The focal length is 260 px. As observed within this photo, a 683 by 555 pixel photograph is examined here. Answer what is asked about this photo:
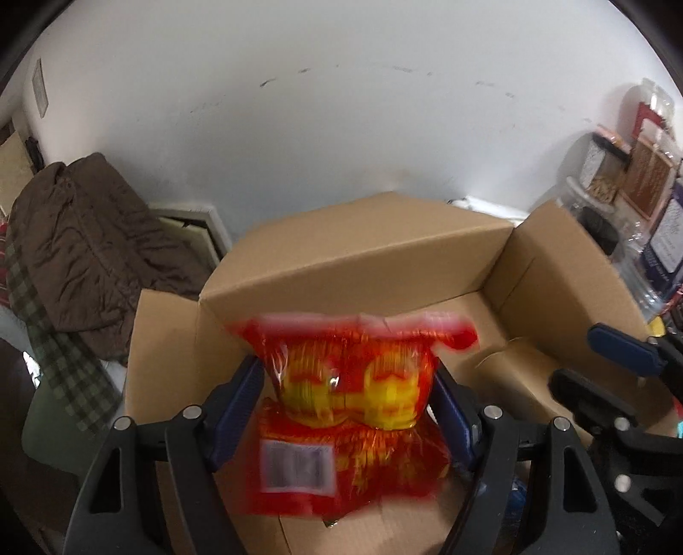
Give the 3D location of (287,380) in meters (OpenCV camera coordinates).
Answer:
(-0.019, 0.034, 0.091)

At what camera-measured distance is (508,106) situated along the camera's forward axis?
0.689 feet

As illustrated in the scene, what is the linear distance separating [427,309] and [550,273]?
112 millimetres

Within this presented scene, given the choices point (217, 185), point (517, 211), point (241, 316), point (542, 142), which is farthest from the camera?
point (217, 185)

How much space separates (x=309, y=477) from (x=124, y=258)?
1.903 ft

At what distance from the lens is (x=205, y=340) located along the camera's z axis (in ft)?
0.45

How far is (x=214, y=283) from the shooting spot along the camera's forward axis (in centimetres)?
15.5

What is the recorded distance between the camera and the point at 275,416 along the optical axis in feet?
0.30

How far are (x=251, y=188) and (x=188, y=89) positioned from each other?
0.853 ft

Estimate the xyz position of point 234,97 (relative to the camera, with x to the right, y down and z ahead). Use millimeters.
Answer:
(-178, -321, 327)

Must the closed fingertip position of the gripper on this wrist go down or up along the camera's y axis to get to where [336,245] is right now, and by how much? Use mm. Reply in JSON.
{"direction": "up", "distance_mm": 63}

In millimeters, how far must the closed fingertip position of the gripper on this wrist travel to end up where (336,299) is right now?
54

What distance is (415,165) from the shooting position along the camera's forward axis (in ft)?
1.09

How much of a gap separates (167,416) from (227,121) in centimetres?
47.2

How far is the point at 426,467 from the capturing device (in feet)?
0.26

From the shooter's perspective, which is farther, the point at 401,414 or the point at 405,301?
the point at 405,301

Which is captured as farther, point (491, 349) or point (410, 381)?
point (491, 349)

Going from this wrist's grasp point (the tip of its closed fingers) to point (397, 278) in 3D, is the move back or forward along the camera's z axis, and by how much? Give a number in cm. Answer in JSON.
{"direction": "forward", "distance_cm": 4.9}

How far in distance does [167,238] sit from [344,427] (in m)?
0.62

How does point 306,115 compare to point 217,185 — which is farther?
point 217,185

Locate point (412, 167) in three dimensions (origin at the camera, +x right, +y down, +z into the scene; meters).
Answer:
(0.102, -0.173, 0.337)

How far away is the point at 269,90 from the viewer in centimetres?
30.6

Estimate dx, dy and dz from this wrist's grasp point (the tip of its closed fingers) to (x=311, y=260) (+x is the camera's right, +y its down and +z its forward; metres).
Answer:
(-0.017, -0.051, 0.024)

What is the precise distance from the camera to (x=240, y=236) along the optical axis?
0.62 meters

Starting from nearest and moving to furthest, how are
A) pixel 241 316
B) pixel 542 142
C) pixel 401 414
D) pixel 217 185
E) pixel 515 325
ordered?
pixel 401 414 → pixel 241 316 → pixel 515 325 → pixel 542 142 → pixel 217 185

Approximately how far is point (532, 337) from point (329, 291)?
0.557ft

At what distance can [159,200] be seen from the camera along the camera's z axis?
2.065 ft
